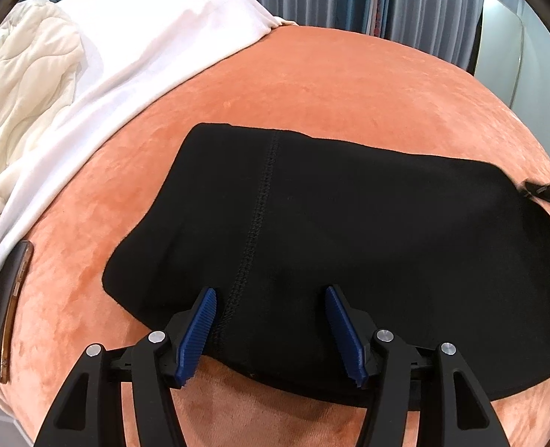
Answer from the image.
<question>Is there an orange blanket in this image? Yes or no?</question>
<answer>Yes.</answer>
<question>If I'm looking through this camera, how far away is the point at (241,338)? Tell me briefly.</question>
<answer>Roughly 4.0 in from the viewpoint.</answer>
